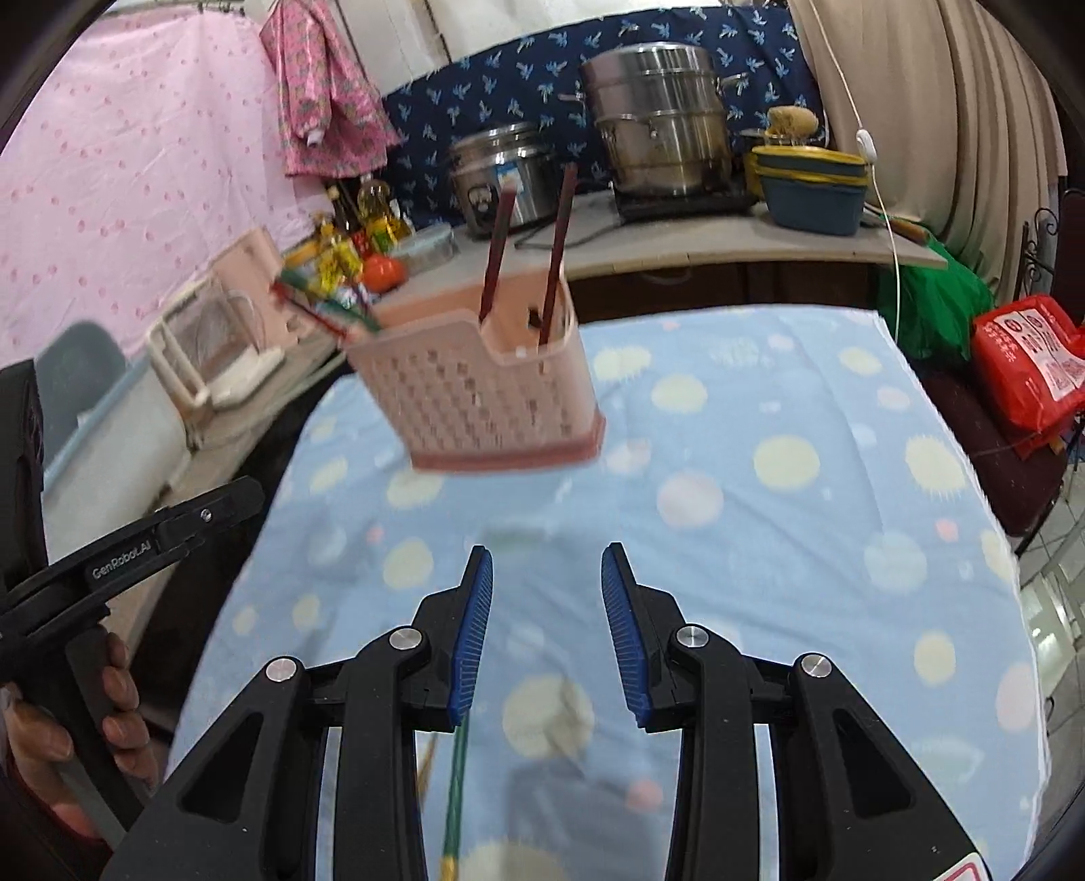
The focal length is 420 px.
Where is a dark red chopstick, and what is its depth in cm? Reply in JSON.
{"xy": [570, 169], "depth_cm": 24.1}
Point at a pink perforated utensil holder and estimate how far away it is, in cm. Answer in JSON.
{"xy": [468, 396], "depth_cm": 30.6}
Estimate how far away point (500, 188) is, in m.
0.76
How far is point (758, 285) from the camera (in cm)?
65.0
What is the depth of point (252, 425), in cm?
46.0
